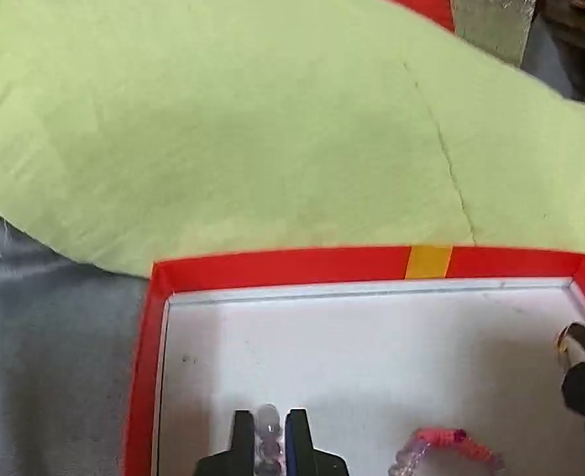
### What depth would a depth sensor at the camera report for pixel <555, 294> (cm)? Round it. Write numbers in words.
Twenty-two centimetres.

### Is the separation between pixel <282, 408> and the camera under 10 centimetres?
No.

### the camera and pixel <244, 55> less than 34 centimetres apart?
Yes.

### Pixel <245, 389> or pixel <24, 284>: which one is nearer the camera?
Pixel <245, 389>.

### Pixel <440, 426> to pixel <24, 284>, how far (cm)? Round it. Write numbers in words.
Twenty-five centimetres.

